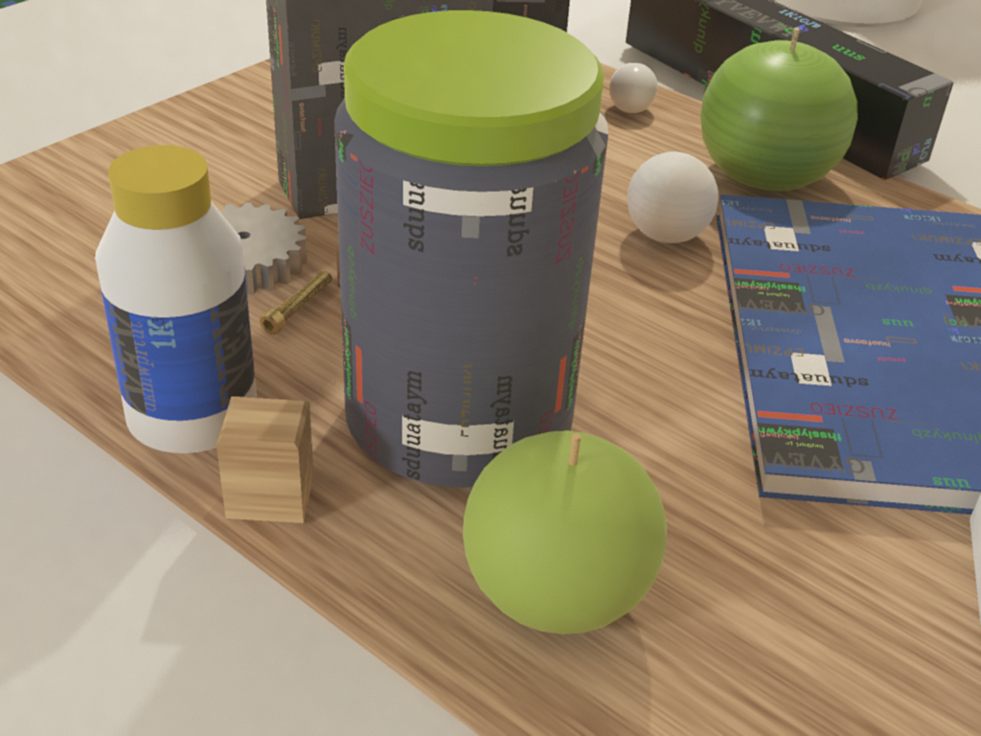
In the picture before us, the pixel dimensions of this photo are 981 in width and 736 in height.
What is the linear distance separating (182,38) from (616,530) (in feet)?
1.56

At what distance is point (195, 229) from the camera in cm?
37.4

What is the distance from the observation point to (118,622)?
36.1cm

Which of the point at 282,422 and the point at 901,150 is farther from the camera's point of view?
the point at 901,150

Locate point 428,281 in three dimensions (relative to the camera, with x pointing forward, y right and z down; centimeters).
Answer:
(35.0, -1.8, -2.5)

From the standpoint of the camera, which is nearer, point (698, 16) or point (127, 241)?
point (127, 241)

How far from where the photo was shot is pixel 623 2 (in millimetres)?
760

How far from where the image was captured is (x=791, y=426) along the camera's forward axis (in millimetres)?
424

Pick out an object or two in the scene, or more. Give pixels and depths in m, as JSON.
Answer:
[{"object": "box", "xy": [876, 75], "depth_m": 0.581}, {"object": "bolt", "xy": [293, 303], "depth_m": 0.476}]

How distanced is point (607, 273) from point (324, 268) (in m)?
0.12

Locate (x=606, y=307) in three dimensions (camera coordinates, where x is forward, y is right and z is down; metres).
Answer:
(0.496, 0.048, -0.025)

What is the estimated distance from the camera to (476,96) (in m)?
0.33

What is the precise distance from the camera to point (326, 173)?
527 mm

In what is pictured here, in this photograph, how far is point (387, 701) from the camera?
344 millimetres

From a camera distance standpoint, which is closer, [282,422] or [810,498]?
[282,422]

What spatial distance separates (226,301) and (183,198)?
0.04 m

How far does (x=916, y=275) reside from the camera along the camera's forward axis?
504 millimetres

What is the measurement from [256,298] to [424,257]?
163 millimetres
